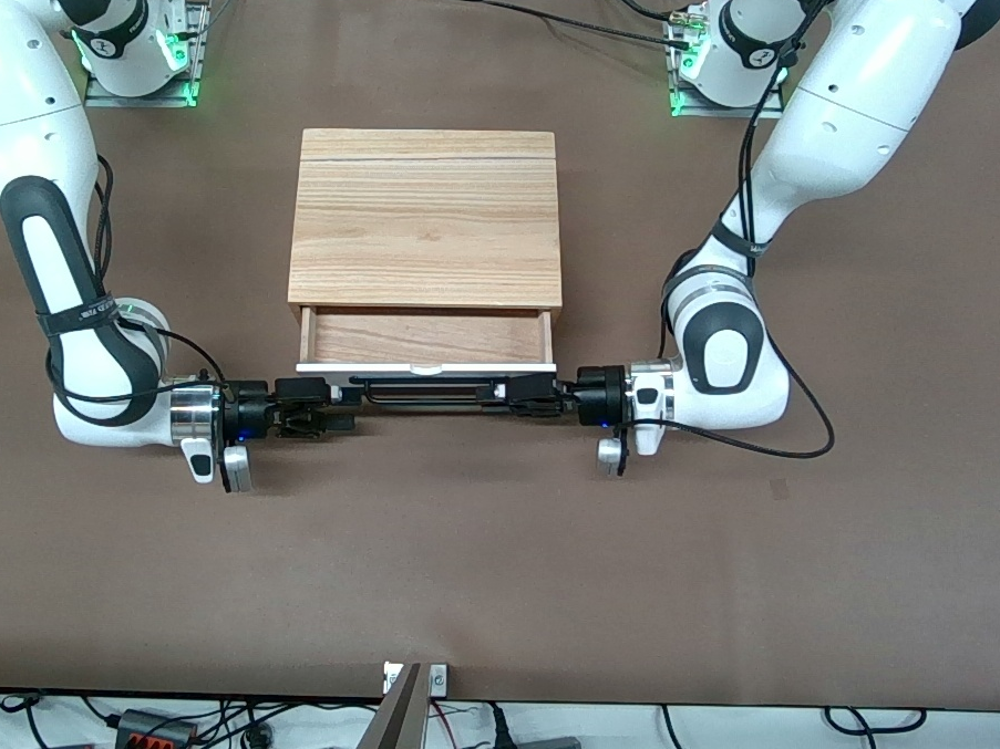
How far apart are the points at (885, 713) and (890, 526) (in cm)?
24.7
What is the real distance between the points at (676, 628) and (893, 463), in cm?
41.2
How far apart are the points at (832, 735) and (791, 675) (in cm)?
8.5
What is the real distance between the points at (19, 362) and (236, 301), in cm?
34.1
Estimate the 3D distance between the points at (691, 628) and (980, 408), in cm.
56.5
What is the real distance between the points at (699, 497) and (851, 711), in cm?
32.7
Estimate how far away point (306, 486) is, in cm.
104.9
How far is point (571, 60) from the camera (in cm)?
129.1
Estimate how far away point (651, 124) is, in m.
1.250
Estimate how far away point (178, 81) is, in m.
1.294
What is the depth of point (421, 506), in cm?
104.1
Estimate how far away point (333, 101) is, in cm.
126.3
